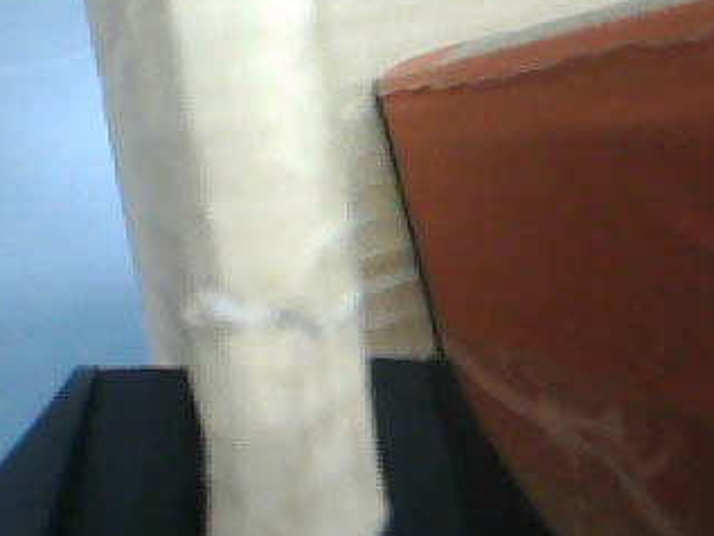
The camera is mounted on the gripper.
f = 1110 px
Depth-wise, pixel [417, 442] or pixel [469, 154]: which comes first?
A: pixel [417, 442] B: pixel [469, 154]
A
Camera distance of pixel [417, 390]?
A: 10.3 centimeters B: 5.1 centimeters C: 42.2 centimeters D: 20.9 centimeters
A
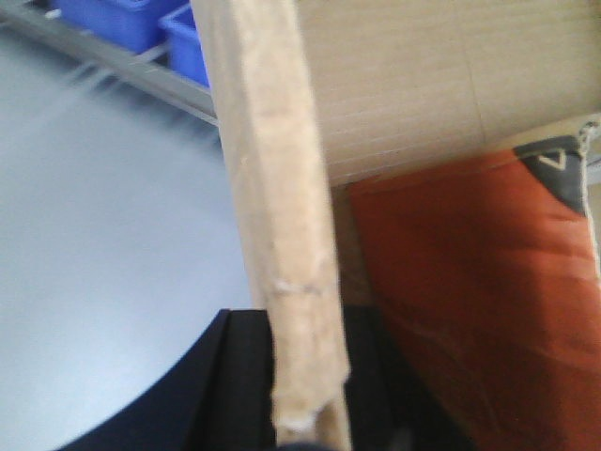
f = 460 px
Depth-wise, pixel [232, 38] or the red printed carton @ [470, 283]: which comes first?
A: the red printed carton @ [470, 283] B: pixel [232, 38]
B
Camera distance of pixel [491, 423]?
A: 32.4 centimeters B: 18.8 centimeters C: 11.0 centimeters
B
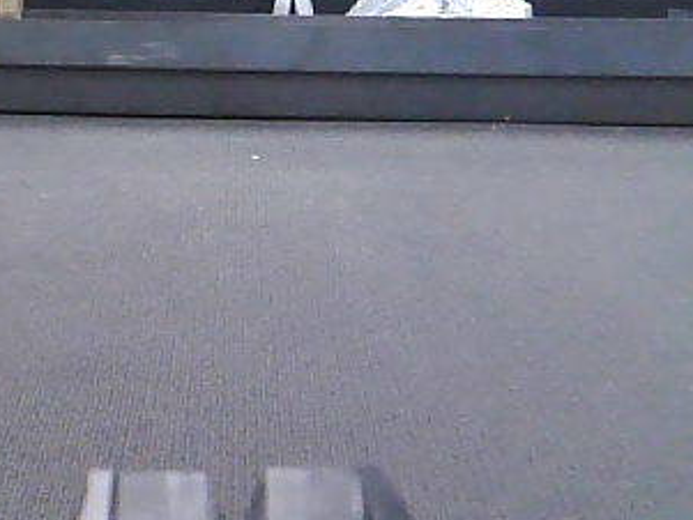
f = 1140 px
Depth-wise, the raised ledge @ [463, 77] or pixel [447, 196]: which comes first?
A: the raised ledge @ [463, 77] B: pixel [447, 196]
B
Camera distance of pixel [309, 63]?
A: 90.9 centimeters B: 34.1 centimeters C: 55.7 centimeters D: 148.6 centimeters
A
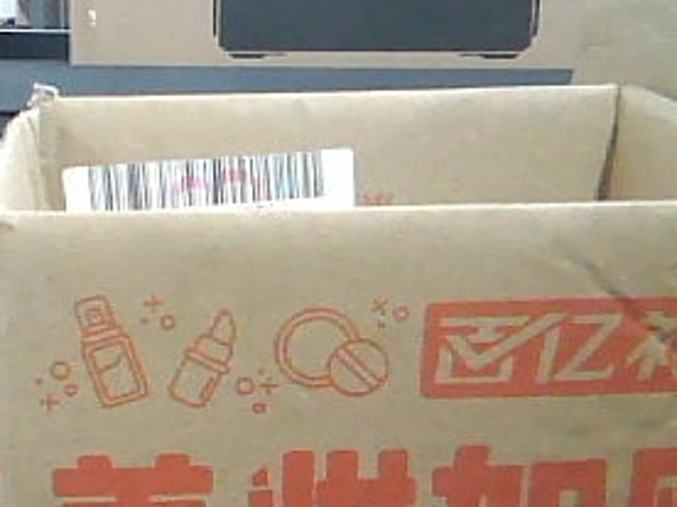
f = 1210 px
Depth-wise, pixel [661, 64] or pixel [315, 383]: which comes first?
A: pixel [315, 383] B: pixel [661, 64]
A
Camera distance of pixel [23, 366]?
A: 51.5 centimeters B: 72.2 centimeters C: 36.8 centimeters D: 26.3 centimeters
D
